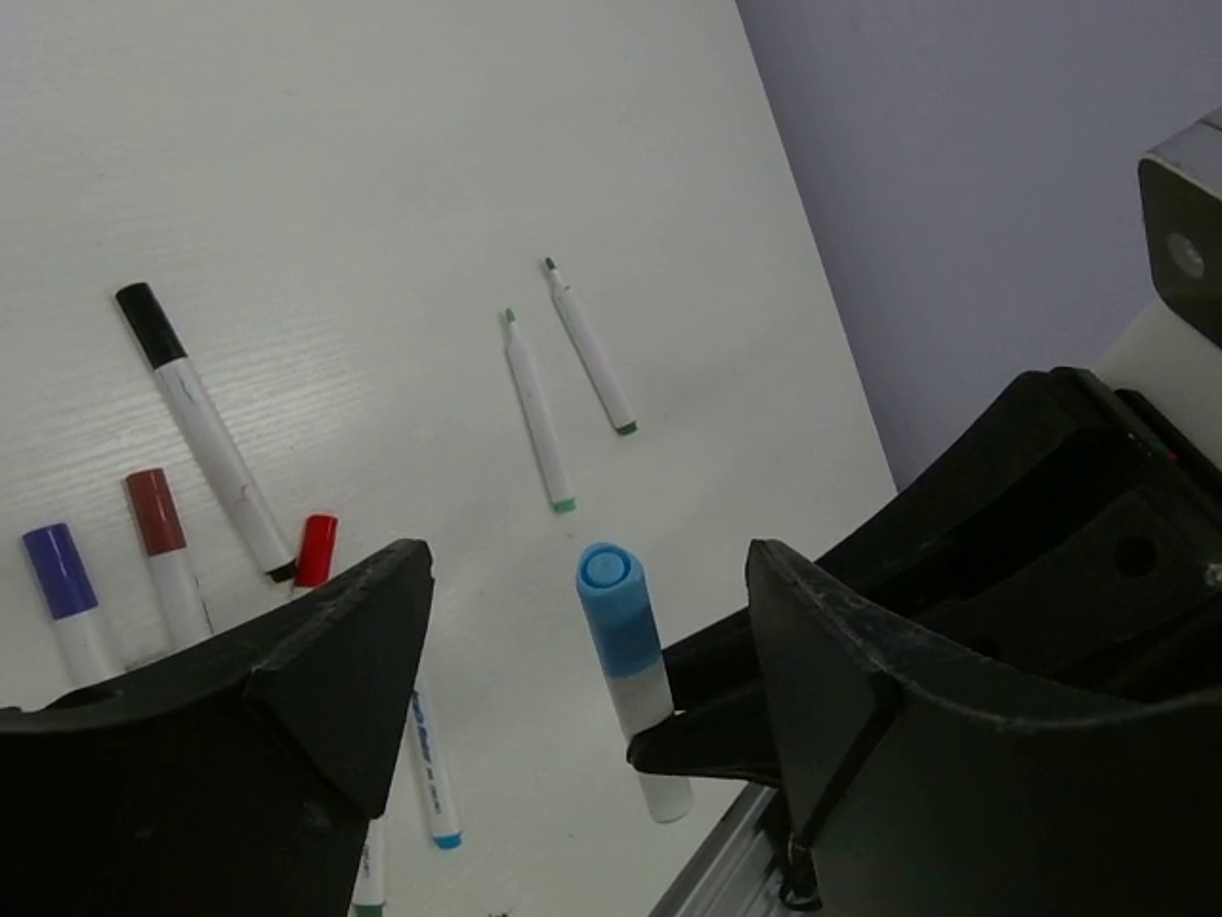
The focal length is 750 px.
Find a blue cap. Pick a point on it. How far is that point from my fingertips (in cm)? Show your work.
Where the fingertips would meet: pixel (587, 550), depth ≈ 14.9 cm
Blue cap: pixel (65, 583), depth ≈ 24.0 cm
Ahead = object depth - fingertip depth = 24.0 - 14.9 = 9.1 cm
Right of the fingertips ≈ -17.3 cm
Down from the fingertips ≈ 2.1 cm
Total distance = √(ahead² + right² + down²) = √(9.1² + (-17.3)² + 2.1²) = 19.7 cm
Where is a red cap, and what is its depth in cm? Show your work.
Position in the image: (149, 495)
Edges: (143, 470), (166, 551)
Apparent span = √((166 - 143)² + (551 - 470)²) = 84 px
Physical span ≈ 3.0 cm
Distance from the camera = focal length × physical span / apparent span = 750 × 3.0 / 84 = 26.8 cm
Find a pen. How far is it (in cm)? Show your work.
Position in the image: (197, 415)
Edges: (126, 286), (286, 582)
Apparent span = √((286 - 126)² + (582 - 286)²) = 336 px
Physical span ≈ 12.3 cm
Distance from the camera = focal length × physical span / apparent span = 750 × 12.3 / 336 = 27.5 cm
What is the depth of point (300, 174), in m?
0.327
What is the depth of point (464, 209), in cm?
39.0
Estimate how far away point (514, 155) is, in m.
0.421
